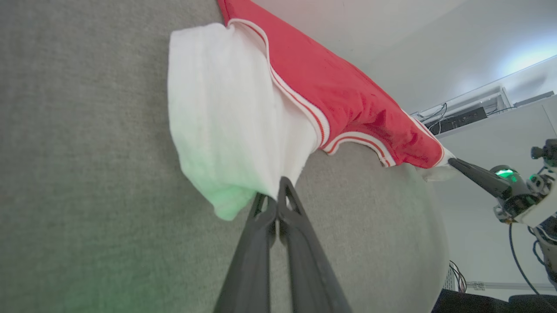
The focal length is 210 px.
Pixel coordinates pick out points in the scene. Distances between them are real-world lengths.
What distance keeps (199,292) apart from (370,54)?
0.632 meters

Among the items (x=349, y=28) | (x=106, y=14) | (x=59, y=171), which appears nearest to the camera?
(x=59, y=171)

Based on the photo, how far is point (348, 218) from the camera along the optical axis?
230 mm

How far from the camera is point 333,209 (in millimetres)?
217

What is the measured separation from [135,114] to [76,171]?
0.142ft

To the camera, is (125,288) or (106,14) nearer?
(125,288)

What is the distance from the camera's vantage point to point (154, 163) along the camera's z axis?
0.127 meters

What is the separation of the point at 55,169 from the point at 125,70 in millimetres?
71

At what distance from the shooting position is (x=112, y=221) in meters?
0.106

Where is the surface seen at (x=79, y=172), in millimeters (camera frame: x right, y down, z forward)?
(-99, 11, 104)

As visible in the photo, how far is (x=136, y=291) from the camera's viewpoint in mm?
104

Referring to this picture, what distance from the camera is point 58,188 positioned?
9.7 centimetres

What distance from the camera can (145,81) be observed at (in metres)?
0.140

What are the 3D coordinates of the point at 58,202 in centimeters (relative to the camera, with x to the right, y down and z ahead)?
(-10.2, 2.4, 9.6)

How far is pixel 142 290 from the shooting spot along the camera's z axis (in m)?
0.105

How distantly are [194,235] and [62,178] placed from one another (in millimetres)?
72

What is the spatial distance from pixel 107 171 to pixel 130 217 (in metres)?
0.027

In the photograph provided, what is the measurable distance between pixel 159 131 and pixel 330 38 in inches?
18.44

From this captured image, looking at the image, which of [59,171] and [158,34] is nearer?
[59,171]

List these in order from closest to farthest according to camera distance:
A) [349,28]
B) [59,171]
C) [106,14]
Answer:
[59,171] < [106,14] < [349,28]

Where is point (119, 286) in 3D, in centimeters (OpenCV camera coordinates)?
(-7.6, 6.5, 10.0)

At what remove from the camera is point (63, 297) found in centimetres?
8.7

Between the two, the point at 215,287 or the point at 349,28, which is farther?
the point at 349,28
